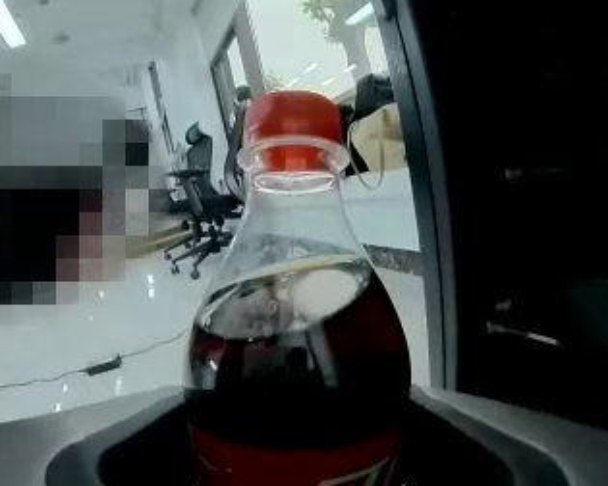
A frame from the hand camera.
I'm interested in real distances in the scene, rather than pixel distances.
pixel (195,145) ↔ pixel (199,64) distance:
1.00 m
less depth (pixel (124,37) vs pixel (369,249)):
pixel (369,249)
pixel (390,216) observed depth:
1.04 m
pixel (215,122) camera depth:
2.99 m
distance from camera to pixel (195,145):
2.74 m
